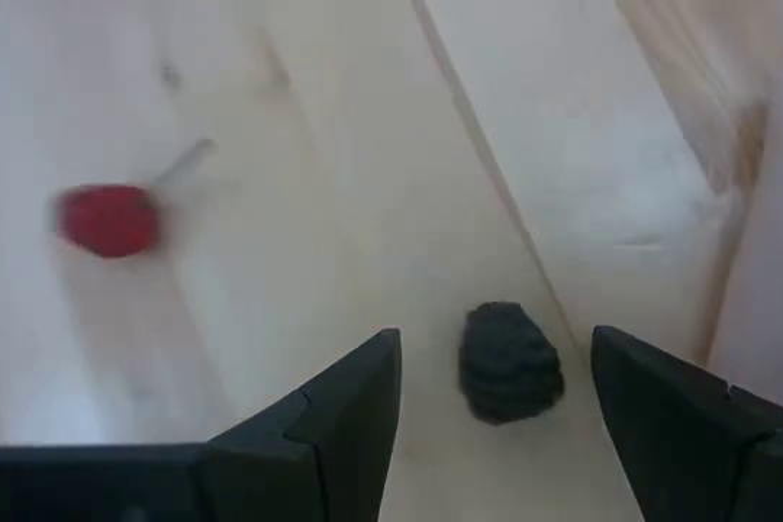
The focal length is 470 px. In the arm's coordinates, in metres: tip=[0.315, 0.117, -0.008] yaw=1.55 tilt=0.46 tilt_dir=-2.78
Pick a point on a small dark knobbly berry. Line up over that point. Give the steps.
Small dark knobbly berry: at (509, 364)
Where the gripper would land: (499, 340)
Offset right in the image: about 0.002 m
Offset up in the image: about -0.005 m
Image right, in the arm's axes = (cos(yaw), sin(yaw)) = (cos(1.55), sin(1.55)) = (0.021, 1.000)
Image up, in the arm's axes = (-sin(yaw), cos(yaw)) = (-1.000, 0.021)
Move = offset right * image right + offset up * image up = 0.002 * (0.021, 1.000) + (-0.005) * (-1.000, 0.021) = (0.005, 0.002) m
Goal = tip + move = (0.315, 0.117) + (0.005, 0.002) = (0.320, 0.119) m
Length of the move = sqrt(0.005^2 + 0.002^2) = 0.005 m
Lined up before the move (within 0.02 m)? 0.005 < 0.02, so yes
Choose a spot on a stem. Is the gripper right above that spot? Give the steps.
Stem: at (184, 161)
Where the gripper would land: (499, 340)
Offset right in the image: about -0.091 m
Offset up in the image: about 0.049 m
Image right, in the arm's axes = (cos(yaw), sin(yaw)) = (cos(1.55), sin(1.55)) = (0.021, 1.000)
Image up, in the arm's axes = (-sin(yaw), cos(yaw)) = (-1.000, 0.021)
Move = offset right * image right + offset up * image up = -0.091 * (0.021, 1.000) + 0.049 * (-1.000, 0.021) = (-0.051, -0.090) m
Goal = tip + move = (0.315, 0.117) + (-0.051, -0.090) = (0.264, 0.027) m
Length of the move = sqrt((-0.051)^2 + (-0.090)^2) = 0.103 m
Lined up (within 0.02 m)? 0.103 >= 0.02, so no
